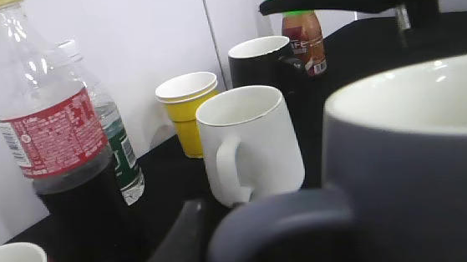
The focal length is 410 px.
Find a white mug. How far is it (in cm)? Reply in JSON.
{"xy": [253, 160], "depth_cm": 34.4}
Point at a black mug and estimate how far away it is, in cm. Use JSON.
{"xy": [264, 60], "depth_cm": 51.9}
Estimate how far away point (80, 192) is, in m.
0.28
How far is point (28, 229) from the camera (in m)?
0.42
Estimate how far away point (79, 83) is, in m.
0.28
